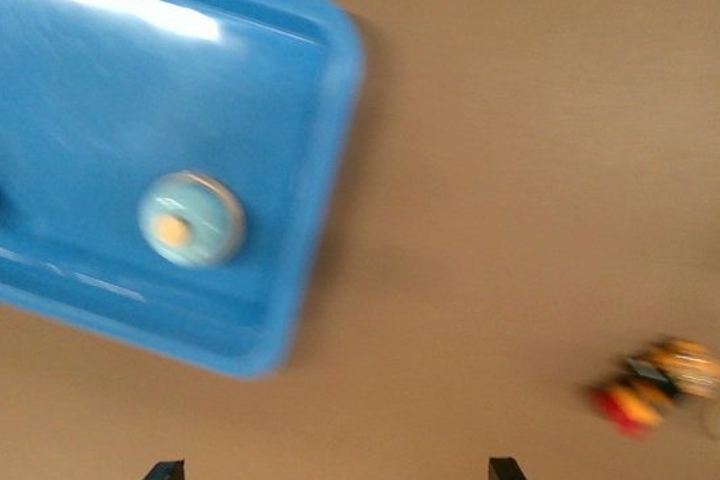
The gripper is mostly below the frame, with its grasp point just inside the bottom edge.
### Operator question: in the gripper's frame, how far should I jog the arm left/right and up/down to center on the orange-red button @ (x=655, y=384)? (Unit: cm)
21 right, 3 down

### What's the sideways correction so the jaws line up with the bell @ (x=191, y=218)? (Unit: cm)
11 left

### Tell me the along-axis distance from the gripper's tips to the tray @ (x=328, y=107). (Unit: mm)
167

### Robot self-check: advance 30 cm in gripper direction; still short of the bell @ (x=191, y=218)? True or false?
false

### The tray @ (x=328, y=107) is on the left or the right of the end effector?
left

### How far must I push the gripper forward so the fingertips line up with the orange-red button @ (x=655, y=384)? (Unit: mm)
185

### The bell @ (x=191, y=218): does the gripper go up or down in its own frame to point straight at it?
up

